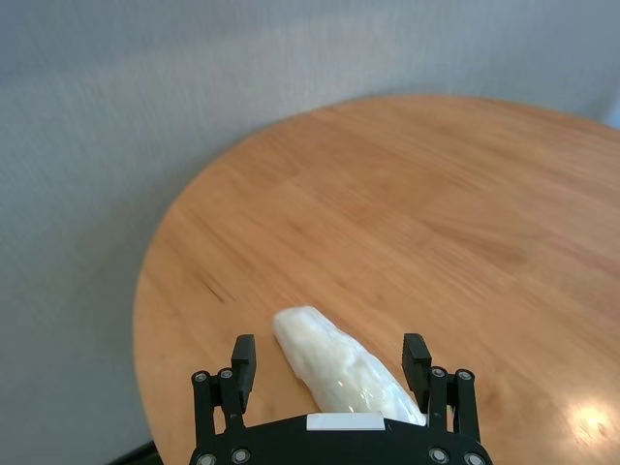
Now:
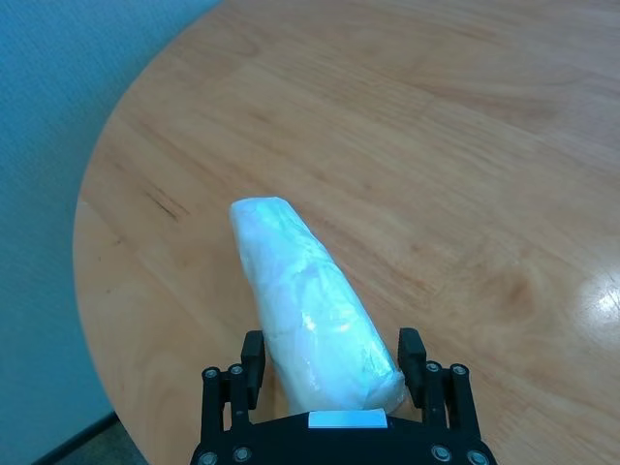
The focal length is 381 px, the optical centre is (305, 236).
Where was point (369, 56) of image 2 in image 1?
[385, 191]
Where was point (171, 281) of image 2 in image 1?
[217, 355]
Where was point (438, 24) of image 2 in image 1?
[439, 174]
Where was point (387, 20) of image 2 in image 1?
[400, 164]
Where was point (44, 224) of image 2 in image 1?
[74, 281]
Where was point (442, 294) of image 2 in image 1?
hidden
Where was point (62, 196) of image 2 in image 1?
[98, 259]
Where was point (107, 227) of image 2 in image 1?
[164, 301]
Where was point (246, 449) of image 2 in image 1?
on the gripper
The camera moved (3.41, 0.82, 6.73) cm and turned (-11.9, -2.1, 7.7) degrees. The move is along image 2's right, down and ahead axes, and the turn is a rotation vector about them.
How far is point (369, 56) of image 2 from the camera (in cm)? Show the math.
Same point in image 1: (385, 191)
Lens distortion: small
Without the rotation = (385, 191) rotated by (11.9, 2.1, -7.7) degrees = (392, 95)
Parallax in y = 95 - 56 = 39 px
Pixels from centre = 95 - 236 = -141 px
Depth = (focal length · move down - pixels from centre · move ahead) / parallax = (381 · 0.82 - (-141) · 6.73) / 39 = (312.42 - (-948.93)) / 39 = 1261.35 / 39 = 32.3 cm
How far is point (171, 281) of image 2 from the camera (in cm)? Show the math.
Same point in image 1: (217, 355)
Lens distortion: small
Without the rotation = (217, 355) rotated by (11.9, 2.1, -7.7) degrees = (246, 281)
Parallax in x = 246 - 171 = 75 px
Pixels from centre = 246 - 305 = -59 px
Depth = (focal length · move right - pixels from centre · move ahead) / parallax = (381 · 3.41 - (-59) · 6.73) / 75 = (1299.21 - (-397.07)) / 75 = 1696.28 / 75 = 22.6 cm
